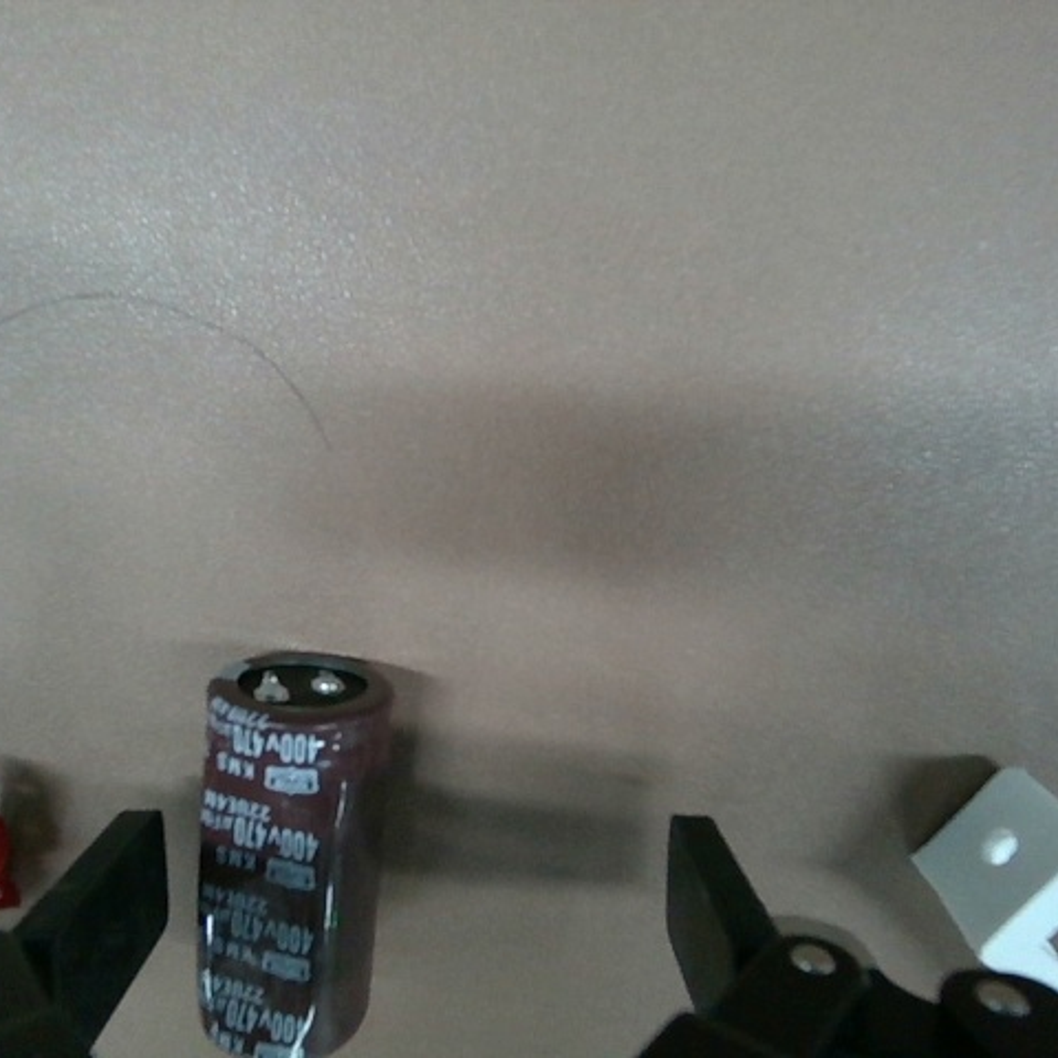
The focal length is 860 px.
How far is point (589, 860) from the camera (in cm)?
15.9
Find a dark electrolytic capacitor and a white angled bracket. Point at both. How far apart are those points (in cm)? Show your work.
Dark electrolytic capacitor: pixel (298, 721), depth ≈ 12.8 cm
White angled bracket: pixel (1015, 865), depth ≈ 13.4 cm
Difference in the image plane ≈ 11.4 cm
Depth difference = 13.4 − 12.8 = 0.6 cm
Straight-line distance = √(difference in the image plane² + depth difference²) = √(11.4² + 0.6²) = 11.4 cm
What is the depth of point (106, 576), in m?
0.15
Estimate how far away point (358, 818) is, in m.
0.13
